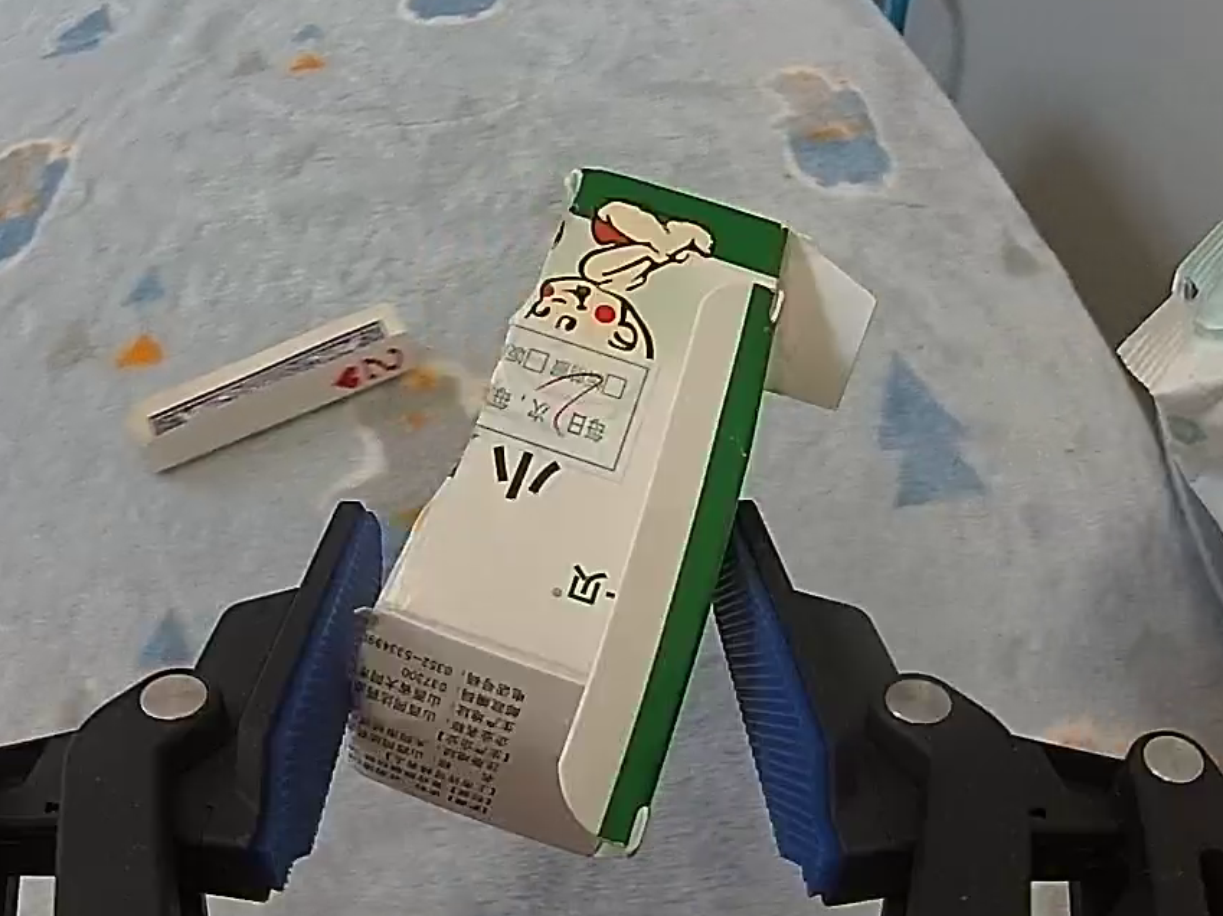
1. Any idea how wide the green-and-white cardboard carton is?
Options: 3 centimeters | 1 centimeter | 2 centimeters
3 centimeters
2. Could you estimate how far the green-and-white cardboard carton is from the camera?
Options: 57 centimeters | 31 centimeters | 10 centimeters | 17 centimeters
10 centimeters
